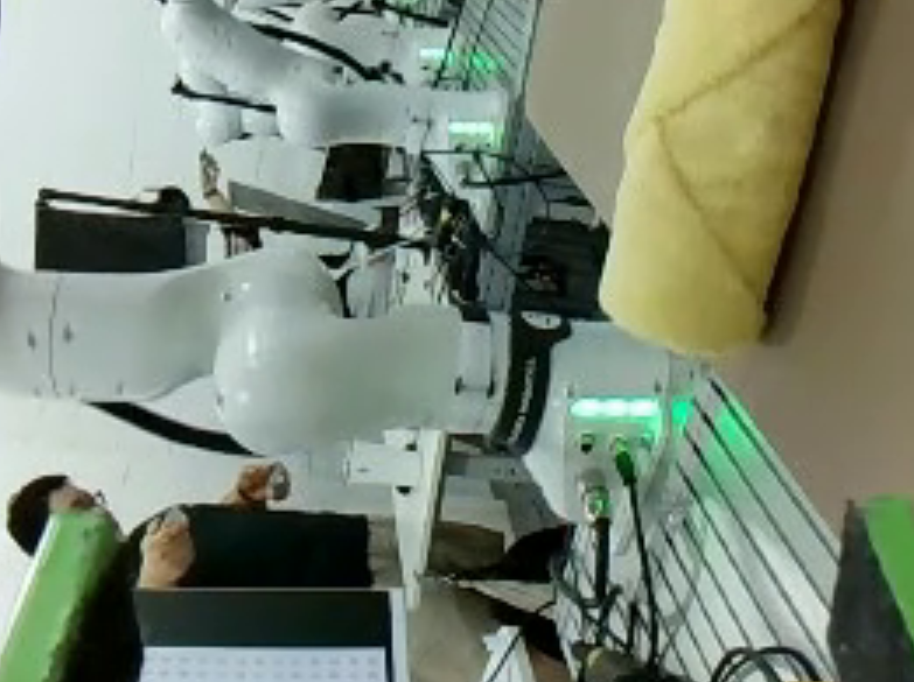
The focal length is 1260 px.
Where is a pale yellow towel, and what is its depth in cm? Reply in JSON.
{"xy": [733, 89], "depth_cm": 54.4}
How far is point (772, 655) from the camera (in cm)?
82.6
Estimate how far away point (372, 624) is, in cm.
148.0
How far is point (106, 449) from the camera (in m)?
4.23
